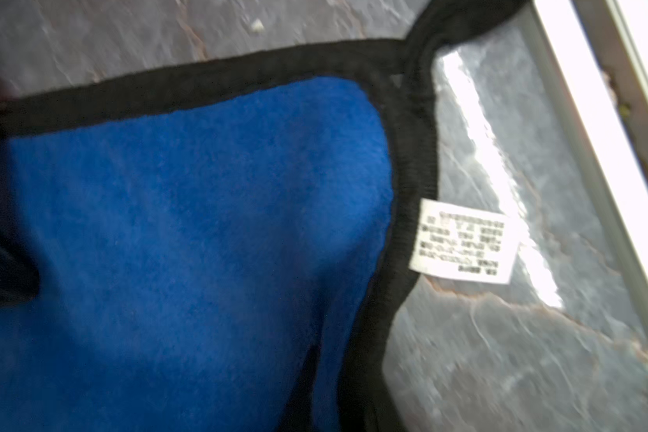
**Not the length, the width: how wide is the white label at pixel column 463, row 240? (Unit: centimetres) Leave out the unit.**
3.2

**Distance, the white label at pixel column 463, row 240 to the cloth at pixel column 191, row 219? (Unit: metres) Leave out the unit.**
0.100

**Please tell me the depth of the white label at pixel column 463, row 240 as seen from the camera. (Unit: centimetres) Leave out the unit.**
8.7

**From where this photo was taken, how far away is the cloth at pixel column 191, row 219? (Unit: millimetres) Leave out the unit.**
102

